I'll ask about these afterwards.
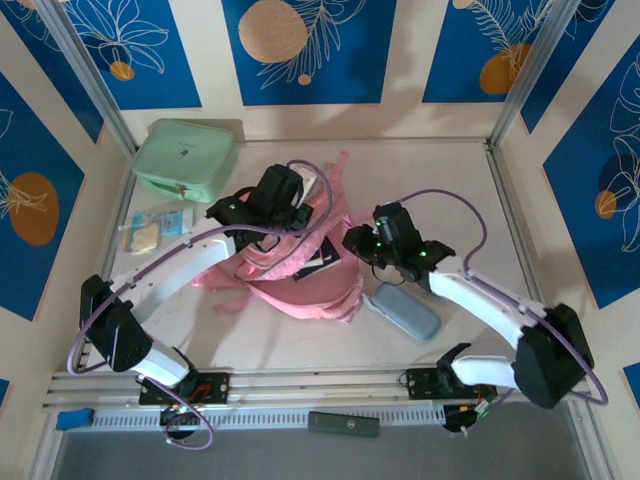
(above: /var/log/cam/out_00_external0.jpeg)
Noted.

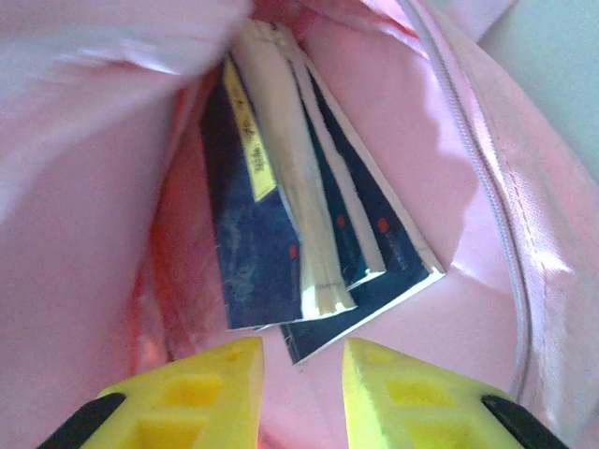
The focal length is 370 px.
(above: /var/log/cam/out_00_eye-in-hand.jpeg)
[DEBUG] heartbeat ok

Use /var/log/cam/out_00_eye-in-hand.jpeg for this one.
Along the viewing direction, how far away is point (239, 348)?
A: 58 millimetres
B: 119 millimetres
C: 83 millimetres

C: 83 millimetres

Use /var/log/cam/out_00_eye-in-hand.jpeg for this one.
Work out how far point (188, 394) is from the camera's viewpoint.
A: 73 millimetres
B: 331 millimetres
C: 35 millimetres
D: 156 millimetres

A: 73 millimetres

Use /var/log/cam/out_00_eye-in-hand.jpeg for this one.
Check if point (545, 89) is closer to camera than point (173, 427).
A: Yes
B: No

B: No

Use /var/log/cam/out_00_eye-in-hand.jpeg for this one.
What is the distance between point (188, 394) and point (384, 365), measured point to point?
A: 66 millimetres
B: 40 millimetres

B: 40 millimetres

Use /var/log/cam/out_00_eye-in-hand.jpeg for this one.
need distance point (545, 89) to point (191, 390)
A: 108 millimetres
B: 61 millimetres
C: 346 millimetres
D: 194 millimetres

D: 194 millimetres

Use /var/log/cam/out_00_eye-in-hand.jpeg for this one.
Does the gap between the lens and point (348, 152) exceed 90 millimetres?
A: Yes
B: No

A: Yes

